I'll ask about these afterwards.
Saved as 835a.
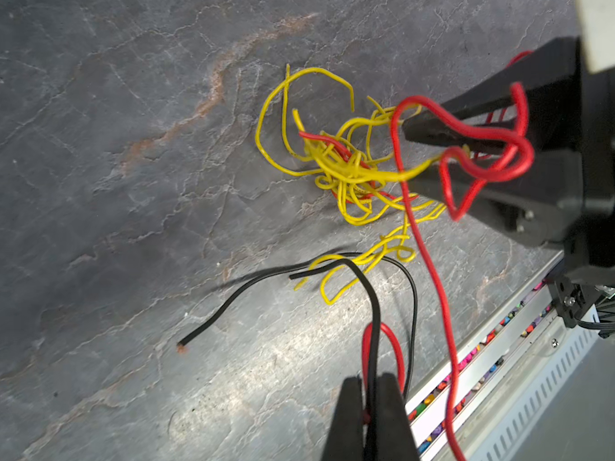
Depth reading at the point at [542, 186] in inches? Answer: 4.0 in
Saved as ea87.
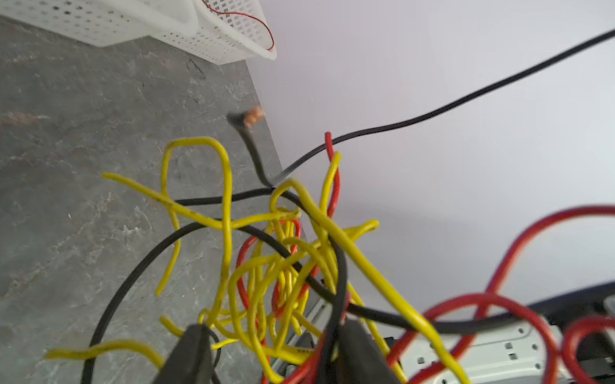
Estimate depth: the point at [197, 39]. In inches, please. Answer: 18.1 in
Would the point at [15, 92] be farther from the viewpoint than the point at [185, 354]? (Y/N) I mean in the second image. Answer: Y
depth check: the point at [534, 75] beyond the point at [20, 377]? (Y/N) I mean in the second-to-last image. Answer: N
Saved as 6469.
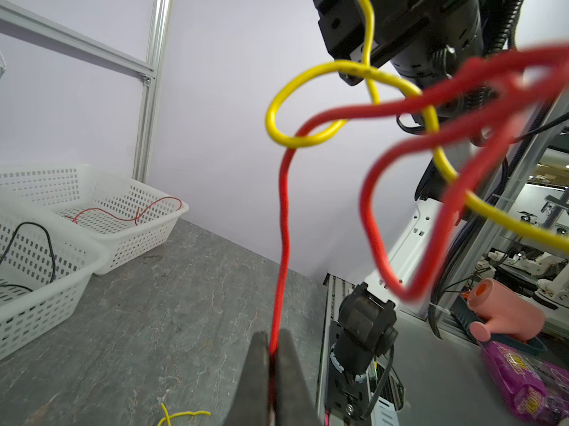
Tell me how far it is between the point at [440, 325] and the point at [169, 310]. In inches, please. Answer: 27.9 in
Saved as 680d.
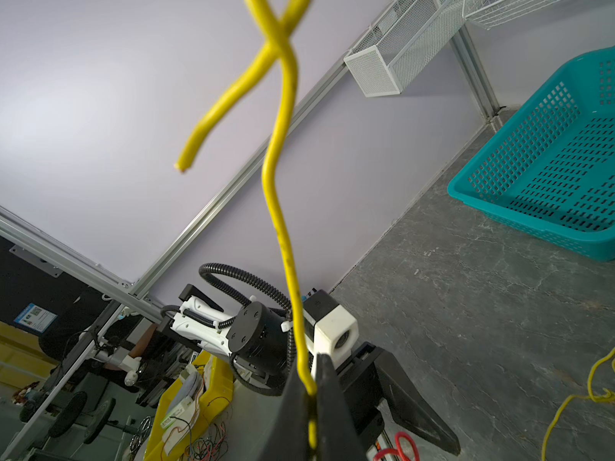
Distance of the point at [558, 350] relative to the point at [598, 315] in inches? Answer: 2.6 in
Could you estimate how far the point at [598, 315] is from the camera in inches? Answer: 13.2 in
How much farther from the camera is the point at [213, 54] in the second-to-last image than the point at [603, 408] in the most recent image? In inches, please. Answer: 16.1 in
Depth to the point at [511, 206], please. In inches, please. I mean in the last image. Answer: 20.0 in
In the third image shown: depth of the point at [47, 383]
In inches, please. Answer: 10.6 in
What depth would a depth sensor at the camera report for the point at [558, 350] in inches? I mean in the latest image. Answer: 13.6 in
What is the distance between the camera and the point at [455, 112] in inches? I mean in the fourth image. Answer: 28.6 in
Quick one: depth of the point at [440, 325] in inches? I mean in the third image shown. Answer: 27.8 in
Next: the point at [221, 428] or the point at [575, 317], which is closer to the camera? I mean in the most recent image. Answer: The point at [575, 317]
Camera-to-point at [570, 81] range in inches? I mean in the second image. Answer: 26.1 in
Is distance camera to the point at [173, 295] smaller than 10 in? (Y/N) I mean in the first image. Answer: Y
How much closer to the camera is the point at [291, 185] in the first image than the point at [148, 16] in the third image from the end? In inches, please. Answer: 1.4 in
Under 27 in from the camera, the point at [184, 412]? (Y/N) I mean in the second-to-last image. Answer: Y
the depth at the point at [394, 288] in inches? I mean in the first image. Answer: 10.0 in
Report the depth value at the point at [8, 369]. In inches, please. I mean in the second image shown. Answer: 8.2 in
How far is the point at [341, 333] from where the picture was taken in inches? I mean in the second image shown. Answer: 3.5 in
